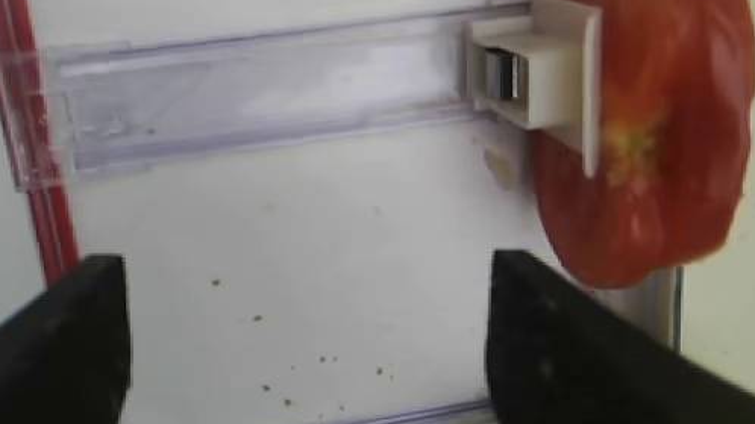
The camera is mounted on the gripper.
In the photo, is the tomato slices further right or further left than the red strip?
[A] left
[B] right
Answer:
[B]
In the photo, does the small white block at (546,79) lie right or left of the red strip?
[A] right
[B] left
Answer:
[A]
